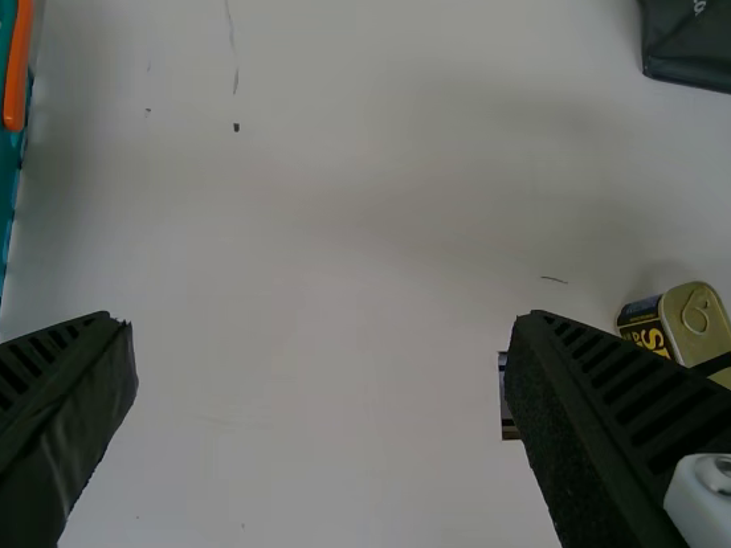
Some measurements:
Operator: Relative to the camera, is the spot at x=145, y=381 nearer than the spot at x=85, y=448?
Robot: No
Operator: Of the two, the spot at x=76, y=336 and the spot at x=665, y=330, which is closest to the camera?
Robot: The spot at x=76, y=336
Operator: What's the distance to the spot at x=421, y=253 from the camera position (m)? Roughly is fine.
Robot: Approximately 0.37 m
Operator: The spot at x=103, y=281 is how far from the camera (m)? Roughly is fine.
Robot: Approximately 0.31 m
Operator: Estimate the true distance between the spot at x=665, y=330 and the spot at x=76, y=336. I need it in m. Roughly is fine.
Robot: Approximately 0.36 m
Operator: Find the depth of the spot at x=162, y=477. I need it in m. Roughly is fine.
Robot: Approximately 0.29 m
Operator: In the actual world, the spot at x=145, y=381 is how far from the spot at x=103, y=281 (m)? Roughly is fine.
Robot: Approximately 0.07 m
